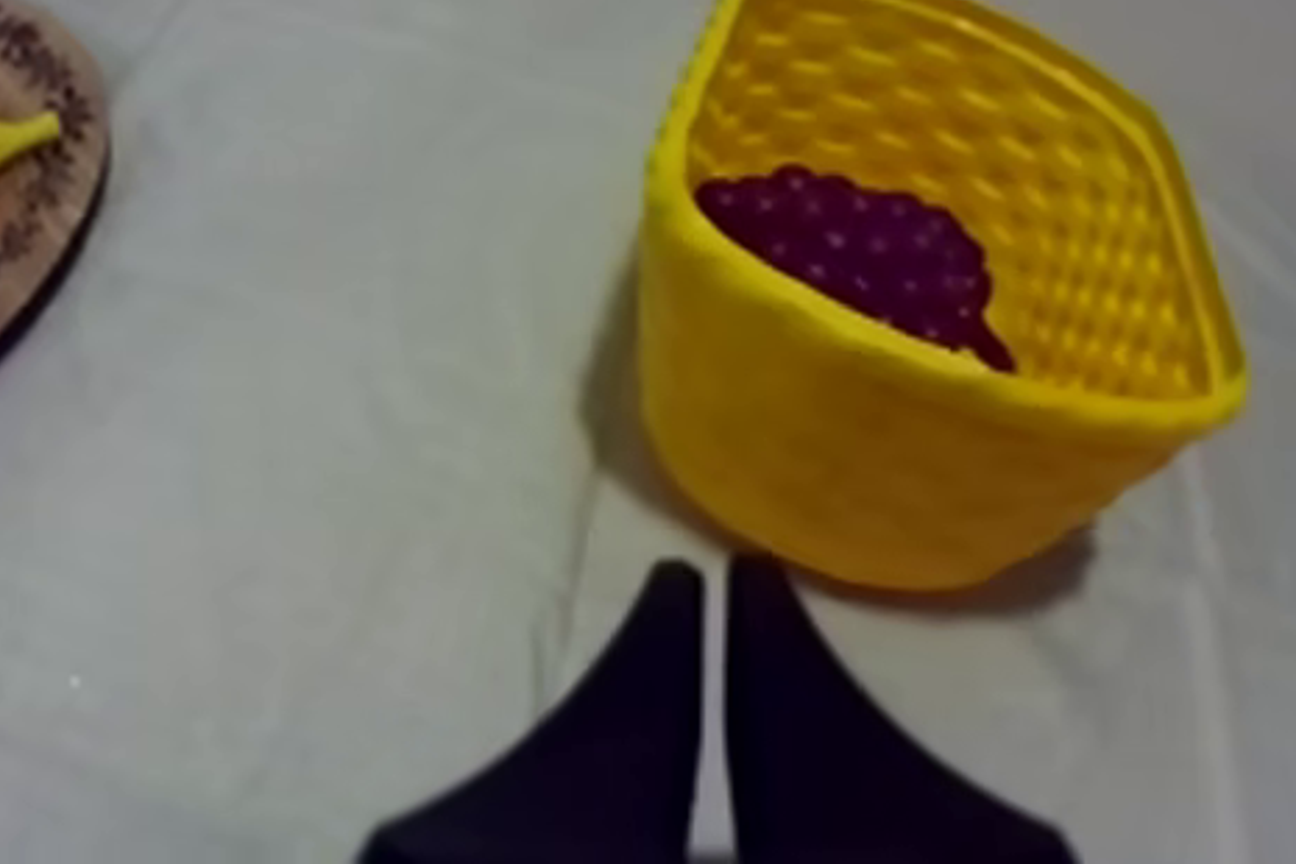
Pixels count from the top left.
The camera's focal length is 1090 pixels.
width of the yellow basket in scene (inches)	6.1
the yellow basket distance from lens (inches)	10.6
